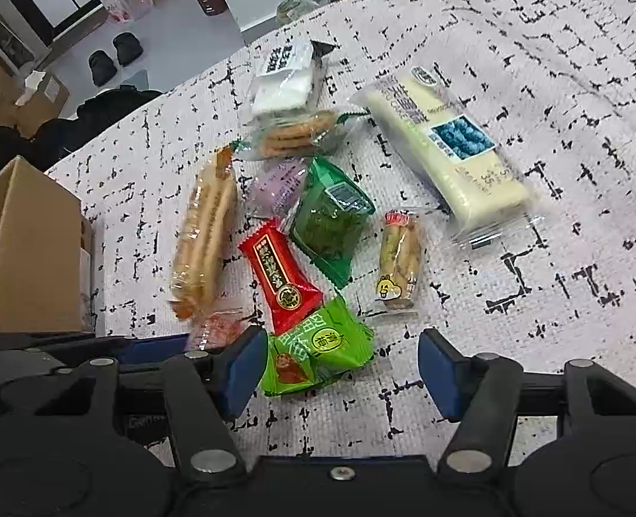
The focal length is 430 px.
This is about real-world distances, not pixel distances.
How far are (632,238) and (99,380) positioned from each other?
0.22 m

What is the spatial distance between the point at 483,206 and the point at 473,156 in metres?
0.03

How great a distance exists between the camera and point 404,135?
23.3 centimetres

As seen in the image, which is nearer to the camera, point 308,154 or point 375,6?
point 308,154

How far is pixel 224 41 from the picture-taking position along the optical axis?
1.40 m

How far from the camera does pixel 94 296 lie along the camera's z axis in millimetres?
315

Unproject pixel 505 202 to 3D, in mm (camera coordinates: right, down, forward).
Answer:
(91, -27, 198)

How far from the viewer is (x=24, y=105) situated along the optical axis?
1.49 metres

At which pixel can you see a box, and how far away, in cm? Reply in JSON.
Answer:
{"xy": [22, 255], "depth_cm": 24.9}

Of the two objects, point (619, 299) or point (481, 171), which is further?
point (481, 171)

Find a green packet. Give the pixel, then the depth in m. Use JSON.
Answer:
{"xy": [316, 352], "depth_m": 0.194}

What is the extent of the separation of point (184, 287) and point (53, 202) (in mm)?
167

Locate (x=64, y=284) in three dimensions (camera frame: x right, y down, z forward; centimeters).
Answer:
(-18.4, 2.1, 27.9)

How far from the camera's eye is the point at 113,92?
1044 millimetres

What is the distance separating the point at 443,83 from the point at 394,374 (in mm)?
196

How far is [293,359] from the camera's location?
0.20 metres

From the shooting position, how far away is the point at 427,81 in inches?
9.59

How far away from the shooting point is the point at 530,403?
3.24 inches

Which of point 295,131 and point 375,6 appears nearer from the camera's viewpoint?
point 295,131
